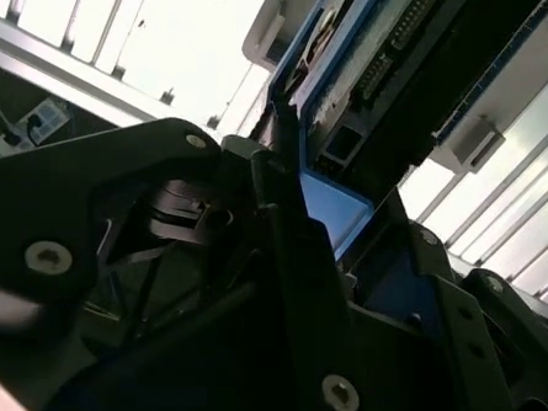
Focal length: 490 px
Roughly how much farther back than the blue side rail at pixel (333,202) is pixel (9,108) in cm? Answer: 114.9 cm
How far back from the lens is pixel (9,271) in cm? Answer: 6.3 cm
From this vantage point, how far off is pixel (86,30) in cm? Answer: 35.1 cm
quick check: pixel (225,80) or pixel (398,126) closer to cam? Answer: Pixel (398,126)
